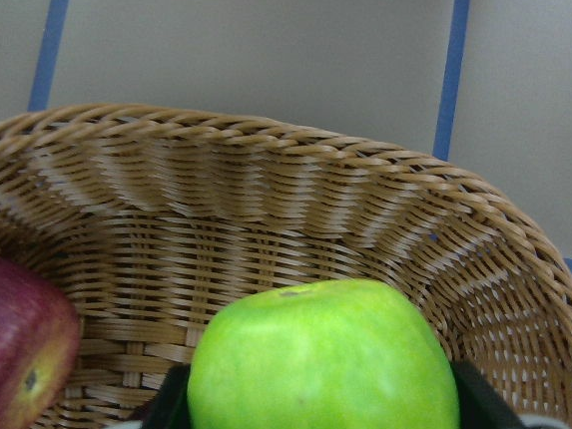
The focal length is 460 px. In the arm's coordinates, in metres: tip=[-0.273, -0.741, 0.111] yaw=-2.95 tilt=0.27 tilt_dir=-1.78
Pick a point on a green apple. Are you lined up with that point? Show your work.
Green apple: pixel (323, 366)
Spot straight below the gripper: (318, 379)
Gap right in the image ~ -0.005 m
Gap up in the image ~ 0.012 m
Image right, in the arm's axes = (cos(yaw), sin(yaw)) = (cos(-2.95), sin(-2.95)) = (-0.982, -0.190)
Image up, in the arm's axes = (-sin(yaw), cos(yaw)) = (0.190, -0.982)
Move = gap right * image right + gap up * image up = -0.005 * (-0.982, -0.190) + 0.012 * (0.190, -0.982) = (0.007, -0.011) m
Goal = tip + move = (-0.273, -0.741) + (0.007, -0.011) = (-0.266, -0.752) m
Distance to move = sqrt(0.007**2 + (-0.011)**2) = 0.013 m
Lined up (within 0.02 m)? 0.013 < 0.02, so yes
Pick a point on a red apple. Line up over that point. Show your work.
Red apple: pixel (21, 334)
Spot straight below the gripper: (318, 379)
Gap right in the image ~ -0.112 m
Gap up in the image ~ 0.016 m
Image right, in the arm's axes = (cos(yaw), sin(yaw)) = (cos(-2.95), sin(-2.95)) = (-0.982, -0.190)
Image up, in the arm's axes = (-sin(yaw), cos(yaw)) = (0.190, -0.982)
Move = gap right * image right + gap up * image up = -0.112 * (-0.982, -0.190) + 0.016 * (0.190, -0.982) = (0.113, 0.006) m
Goal = tip + move = (-0.273, -0.741) + (0.113, 0.006) = (-0.160, -0.735) m
Distance to move = sqrt(0.113**2 + 0.006**2) = 0.113 m
Lined up to begin with (within 0.02 m)? 0.113 >= 0.02, so no
